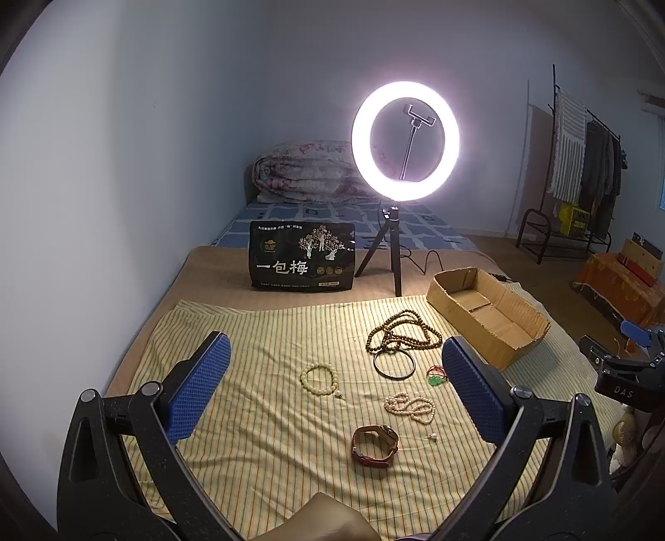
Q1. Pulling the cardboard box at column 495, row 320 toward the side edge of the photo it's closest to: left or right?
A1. Right.

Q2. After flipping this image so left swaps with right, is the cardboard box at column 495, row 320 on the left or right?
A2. Left.

